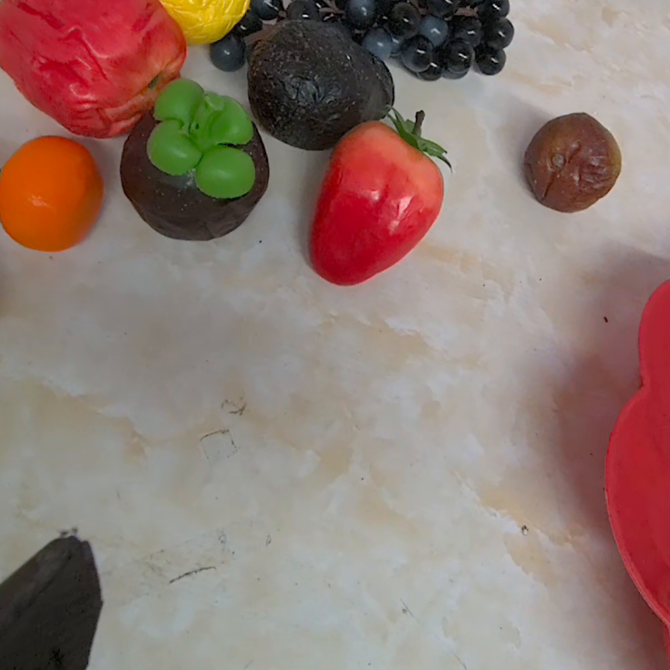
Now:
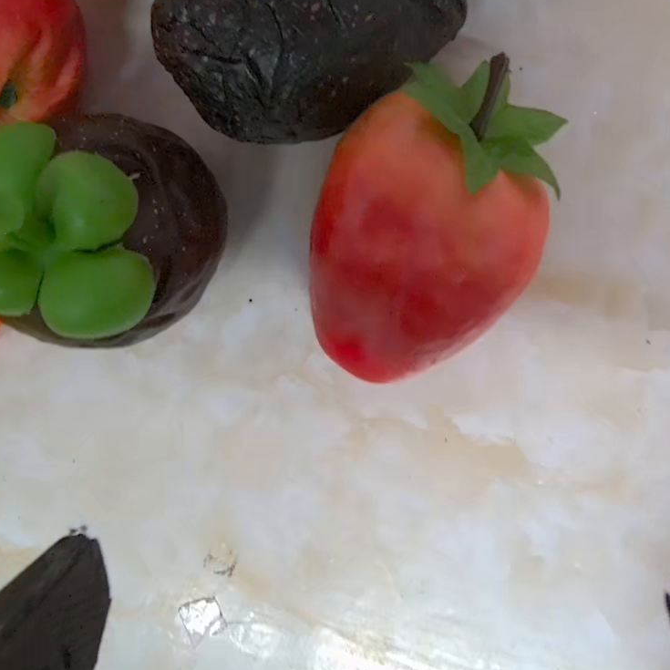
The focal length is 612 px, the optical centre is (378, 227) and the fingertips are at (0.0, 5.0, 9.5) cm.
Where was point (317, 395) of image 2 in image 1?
[302, 300]
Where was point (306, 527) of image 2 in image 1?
[294, 382]
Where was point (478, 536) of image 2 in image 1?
[401, 389]
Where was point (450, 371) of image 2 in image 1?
[382, 290]
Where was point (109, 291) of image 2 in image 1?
[240, 169]
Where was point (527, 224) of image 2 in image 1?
[435, 191]
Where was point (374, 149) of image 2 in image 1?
[366, 137]
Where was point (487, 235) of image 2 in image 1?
[419, 189]
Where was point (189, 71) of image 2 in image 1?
[277, 80]
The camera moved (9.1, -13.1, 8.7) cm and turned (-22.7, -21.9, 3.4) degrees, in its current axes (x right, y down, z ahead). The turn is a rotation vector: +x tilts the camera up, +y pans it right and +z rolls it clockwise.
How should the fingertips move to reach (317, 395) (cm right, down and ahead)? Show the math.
Match in image 1: (302, 300)
Lens distortion: small
Corrected for the turn = (302, 300) rotated by (22.7, 21.9, -3.4) degrees = (542, 45)
Shift in y = 45 - 395 = -350 px
Pixels from centre = 45 - 227 = -182 px
Depth = (focal length × move down - pixels from centre × move ahead) / shift = (612 × (-13.1) - (-182) × 8.7) / (-350) = (-8017.2 - (-1583.4)) / (-350) = -6433.8 / (-350) = 18.4 cm
Right of the camera ≈ -1.8 cm
Down from the camera ≈ 4.7 cm
From the fingertips = (right, down, depth) - fingertips = (-1.8, 4.7, 18.4) - (0.0, 5.0, 9.5) = (-1.8, -0.3, 8.9) cm
Between the fingers? no
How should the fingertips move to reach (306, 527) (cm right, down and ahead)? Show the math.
Match in image 1: (294, 382)
Lens distortion: small
Corrected for the turn = (294, 382) rotated by (22.7, 21.9, -3.4) degrees = (536, 131)
Shift in y = 131 - 527 = -396 px
Pixels from centre = 131 - 227 = -96 px
Depth = (focal length × move down - pixels from centre × move ahead) / shift = (612 × (-13.1) - (-96) × 8.7) / (-396) = (-8017.2 - (-835.2)) / (-396) = -7182 / (-396) = 18.1 cm
Right of the camera ≈ -2.1 cm
Down from the camera ≈ 8.3 cm
From the fingertips = (right, down, depth) - fingertips = (-2.1, 8.3, 18.1) - (0.0, 5.0, 9.5) = (-2.1, 3.3, 8.6) cm
Between the fingers? no
